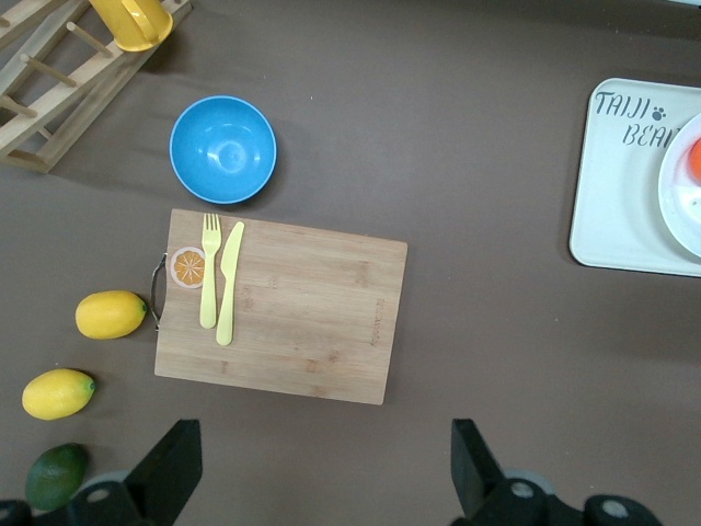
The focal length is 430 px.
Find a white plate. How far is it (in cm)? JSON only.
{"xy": [680, 191], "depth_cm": 61.1}
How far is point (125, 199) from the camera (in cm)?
58.8
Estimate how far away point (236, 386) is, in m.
0.616
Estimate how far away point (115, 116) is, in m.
0.577
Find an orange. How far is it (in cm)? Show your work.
Position in the image: (188, 260)
Opposite edges: (187, 247), (187, 287)
Size in the image = 287 - 247 = 40 px
Real size: about 5.6 cm
Depth = focal length * real size / size in the image = 430 * 5.6 / 40 = 60.2 cm
